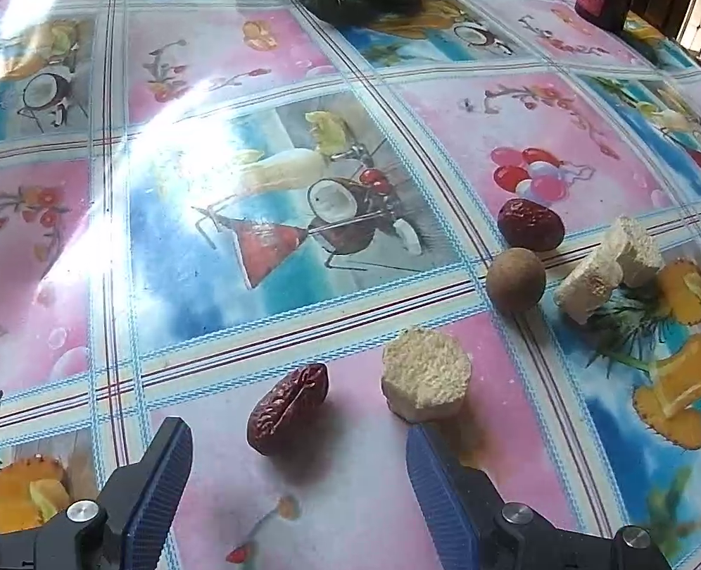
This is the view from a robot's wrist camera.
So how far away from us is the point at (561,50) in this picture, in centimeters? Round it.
29 cm
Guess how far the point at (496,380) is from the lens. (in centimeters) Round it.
14 cm
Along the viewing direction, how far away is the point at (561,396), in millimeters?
140 mm
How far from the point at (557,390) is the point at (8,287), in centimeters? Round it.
24 cm
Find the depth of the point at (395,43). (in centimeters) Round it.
27 cm
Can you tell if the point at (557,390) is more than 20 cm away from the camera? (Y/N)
N
